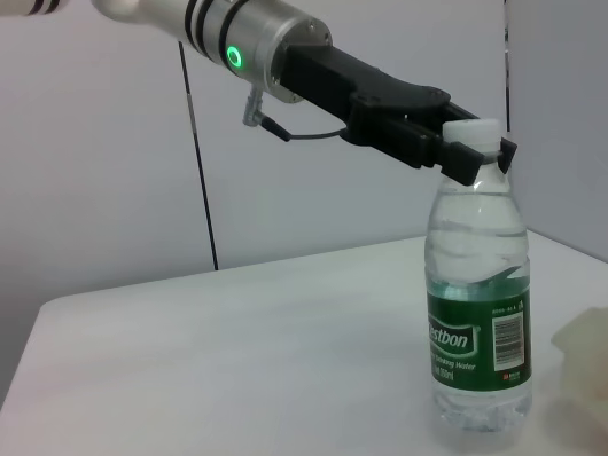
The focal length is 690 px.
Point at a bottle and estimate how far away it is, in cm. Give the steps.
Location: (477, 265)
Opposite edges: (475, 120), (480, 431)
Apparent span = √((480 - 475)² + (431 - 120)²) = 311 px
Real span ≈ 19.0 cm
Distance = focal length × real span / apparent span = 690 × 19.0 / 311 = 42.2 cm
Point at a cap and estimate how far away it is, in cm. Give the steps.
Location: (480, 134)
Opposite edges: (443, 136), (501, 136)
Apparent span = 501 - 443 = 58 px
Real span ≈ 3.3 cm
Distance = focal length × real span / apparent span = 690 × 3.3 / 58 = 39.3 cm
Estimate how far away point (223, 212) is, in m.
0.837
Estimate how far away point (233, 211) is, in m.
0.841
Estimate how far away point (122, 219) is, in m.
0.804
